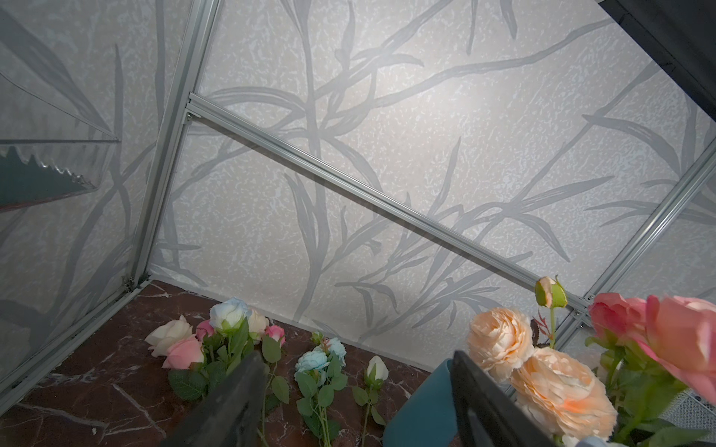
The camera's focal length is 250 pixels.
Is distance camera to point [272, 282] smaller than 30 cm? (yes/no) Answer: no
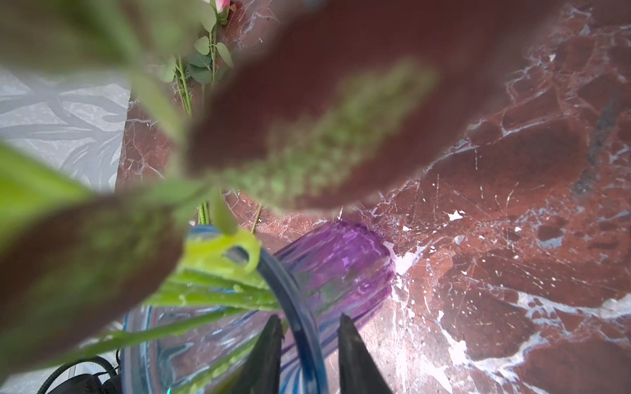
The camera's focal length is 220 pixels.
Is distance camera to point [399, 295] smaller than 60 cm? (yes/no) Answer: yes
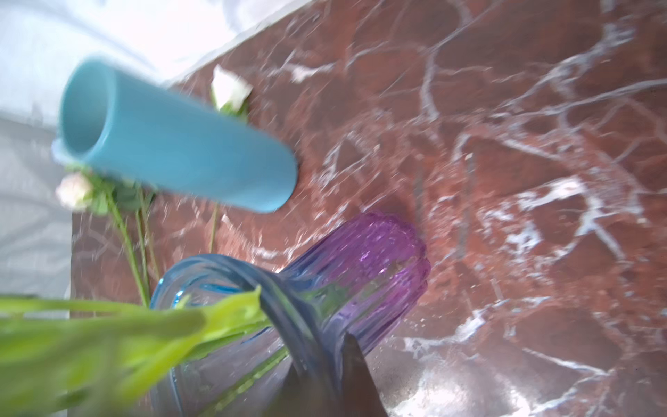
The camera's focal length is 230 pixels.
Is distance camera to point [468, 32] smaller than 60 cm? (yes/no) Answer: yes
